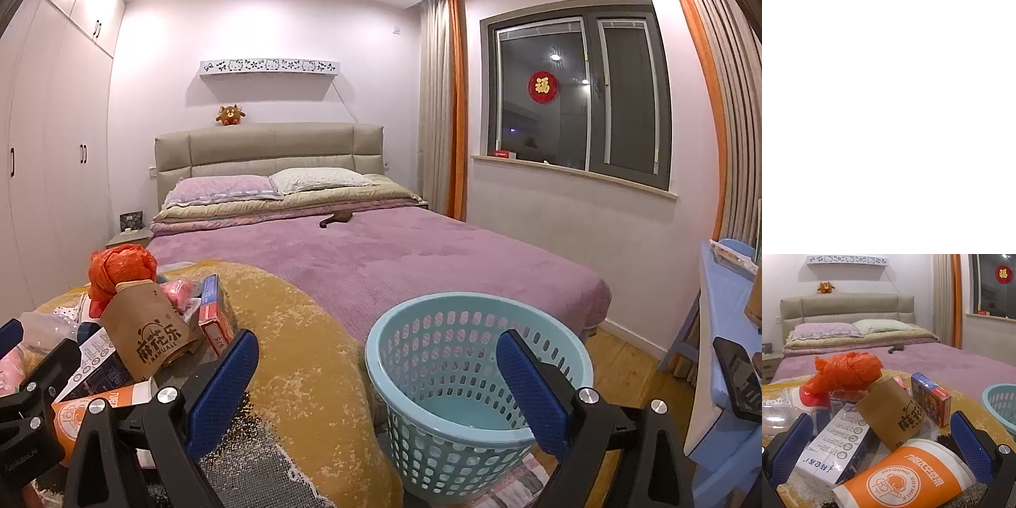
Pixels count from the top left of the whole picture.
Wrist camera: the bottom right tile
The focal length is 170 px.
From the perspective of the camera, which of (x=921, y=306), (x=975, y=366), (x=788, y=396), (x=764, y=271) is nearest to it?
(x=788, y=396)

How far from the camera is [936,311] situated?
263.5 cm

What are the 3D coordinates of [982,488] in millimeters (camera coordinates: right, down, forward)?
(113, 131, 153)

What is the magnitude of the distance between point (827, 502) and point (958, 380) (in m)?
0.934

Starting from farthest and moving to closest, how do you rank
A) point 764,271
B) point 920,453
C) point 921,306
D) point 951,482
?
point 921,306, point 764,271, point 920,453, point 951,482

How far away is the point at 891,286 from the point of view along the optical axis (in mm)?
2360

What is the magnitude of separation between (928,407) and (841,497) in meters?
0.200

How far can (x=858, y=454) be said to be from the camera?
18.7 cm

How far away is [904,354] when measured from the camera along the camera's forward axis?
148.0cm

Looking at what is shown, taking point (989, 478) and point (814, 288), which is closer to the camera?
point (989, 478)

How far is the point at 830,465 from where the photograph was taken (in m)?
0.154

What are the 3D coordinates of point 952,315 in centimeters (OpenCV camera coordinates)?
(97.3, -96.7, 231.7)

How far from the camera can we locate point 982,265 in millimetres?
1767

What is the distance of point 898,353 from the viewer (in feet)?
4.849

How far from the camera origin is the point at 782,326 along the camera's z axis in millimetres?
1762

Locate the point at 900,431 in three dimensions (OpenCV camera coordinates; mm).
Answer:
(15, 65, 212)

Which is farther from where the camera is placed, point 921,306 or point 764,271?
point 921,306

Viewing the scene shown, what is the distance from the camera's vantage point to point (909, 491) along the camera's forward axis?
0.405 feet

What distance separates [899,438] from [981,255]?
2.751 metres

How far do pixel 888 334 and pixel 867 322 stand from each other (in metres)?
0.303

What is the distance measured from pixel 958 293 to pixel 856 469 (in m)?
2.650

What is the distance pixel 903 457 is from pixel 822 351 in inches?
59.61

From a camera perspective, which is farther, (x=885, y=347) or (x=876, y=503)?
(x=885, y=347)
